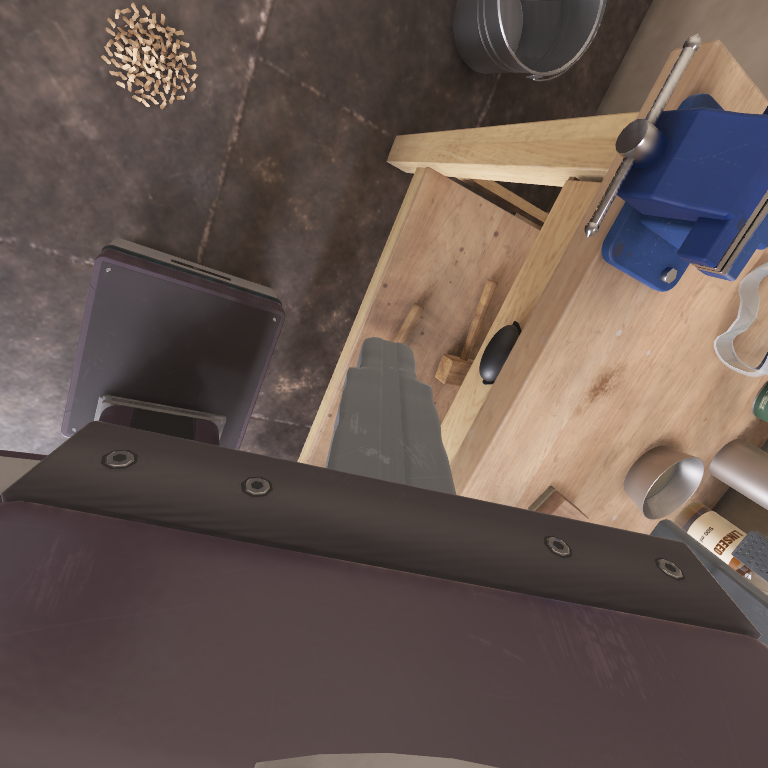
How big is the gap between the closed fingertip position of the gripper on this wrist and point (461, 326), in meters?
1.064

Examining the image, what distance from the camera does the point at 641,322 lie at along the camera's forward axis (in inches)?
21.16

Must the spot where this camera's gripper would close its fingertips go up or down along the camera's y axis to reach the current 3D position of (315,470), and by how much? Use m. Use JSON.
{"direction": "down", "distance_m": 0.023}

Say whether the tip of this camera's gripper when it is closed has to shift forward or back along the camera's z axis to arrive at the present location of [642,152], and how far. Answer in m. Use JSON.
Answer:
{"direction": "forward", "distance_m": 0.176}

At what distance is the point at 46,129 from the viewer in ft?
3.006

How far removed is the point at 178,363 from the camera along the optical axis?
3.247 feet

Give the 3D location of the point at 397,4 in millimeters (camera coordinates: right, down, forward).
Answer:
(32, -912, 1035)

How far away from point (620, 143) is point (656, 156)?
0.031m

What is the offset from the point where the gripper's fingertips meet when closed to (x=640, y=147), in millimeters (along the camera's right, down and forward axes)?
(213, -188, 172)

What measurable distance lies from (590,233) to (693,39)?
0.156m

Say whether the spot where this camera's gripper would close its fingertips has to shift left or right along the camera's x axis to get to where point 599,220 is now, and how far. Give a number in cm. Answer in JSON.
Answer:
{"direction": "right", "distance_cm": 19.3}

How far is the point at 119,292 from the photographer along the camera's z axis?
2.903ft

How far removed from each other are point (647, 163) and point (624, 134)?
3.2 cm

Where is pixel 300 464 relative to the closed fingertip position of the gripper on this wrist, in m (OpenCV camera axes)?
(-0.014, 0.022, -0.111)

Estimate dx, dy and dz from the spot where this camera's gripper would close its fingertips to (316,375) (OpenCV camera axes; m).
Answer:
(-0.219, -0.020, 1.214)

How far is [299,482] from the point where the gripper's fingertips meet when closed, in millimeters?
118

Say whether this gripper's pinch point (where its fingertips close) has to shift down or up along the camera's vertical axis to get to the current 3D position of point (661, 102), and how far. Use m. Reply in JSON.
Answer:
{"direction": "up", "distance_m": 0.225}

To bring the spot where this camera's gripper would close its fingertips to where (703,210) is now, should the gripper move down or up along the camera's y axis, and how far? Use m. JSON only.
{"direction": "up", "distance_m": 0.132}

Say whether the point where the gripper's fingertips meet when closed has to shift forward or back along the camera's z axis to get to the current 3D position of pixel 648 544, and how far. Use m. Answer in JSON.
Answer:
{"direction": "back", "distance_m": 0.107}

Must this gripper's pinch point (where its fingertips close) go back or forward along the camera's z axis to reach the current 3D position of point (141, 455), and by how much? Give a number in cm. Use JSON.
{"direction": "back", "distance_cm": 11.9}
